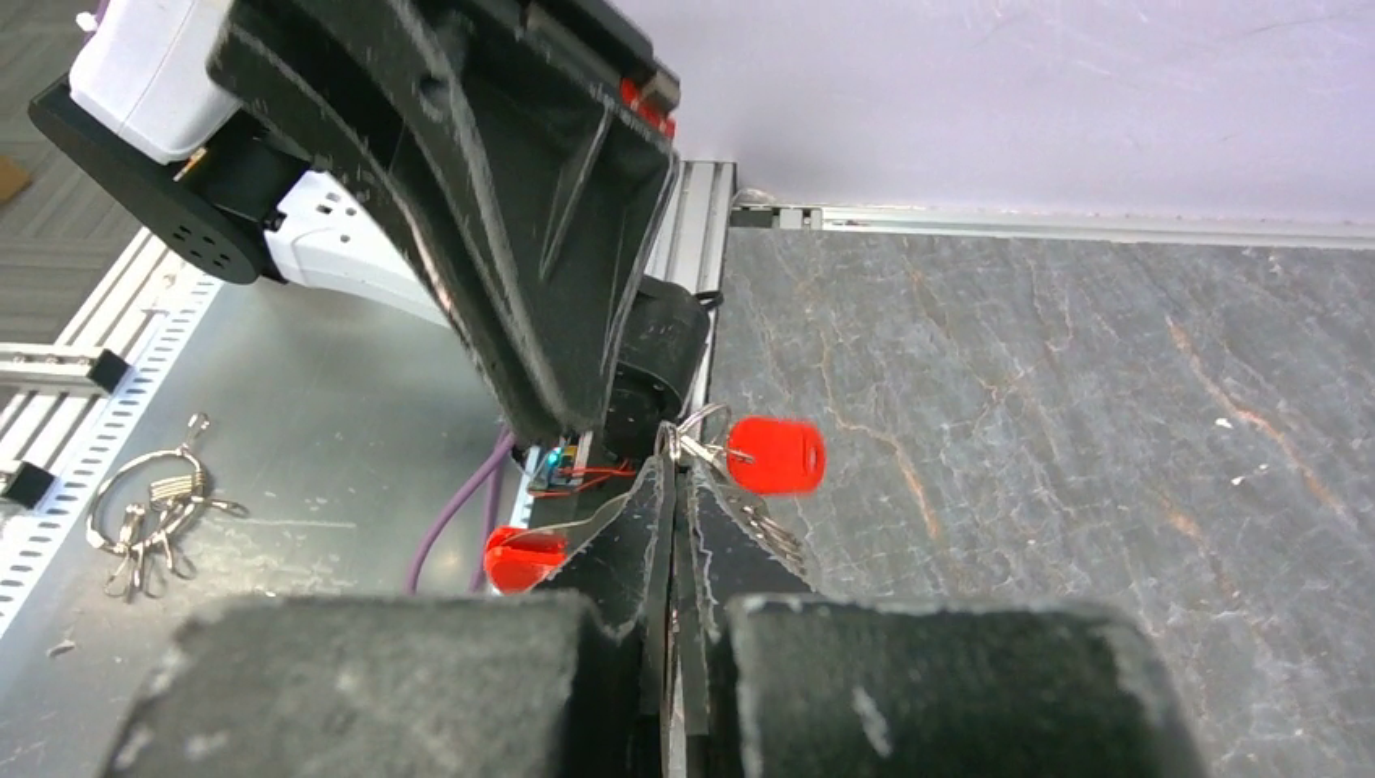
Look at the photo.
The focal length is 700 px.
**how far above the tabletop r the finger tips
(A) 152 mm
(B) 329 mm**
B

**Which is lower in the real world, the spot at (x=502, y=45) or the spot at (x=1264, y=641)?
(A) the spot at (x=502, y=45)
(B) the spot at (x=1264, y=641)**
B

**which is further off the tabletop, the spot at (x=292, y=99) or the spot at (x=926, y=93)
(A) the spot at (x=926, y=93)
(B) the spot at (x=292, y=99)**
B

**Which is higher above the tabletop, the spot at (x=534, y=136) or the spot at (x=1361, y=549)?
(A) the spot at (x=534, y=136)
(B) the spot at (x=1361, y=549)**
A

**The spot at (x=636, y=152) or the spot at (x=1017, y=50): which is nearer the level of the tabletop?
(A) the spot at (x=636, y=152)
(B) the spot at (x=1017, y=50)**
B

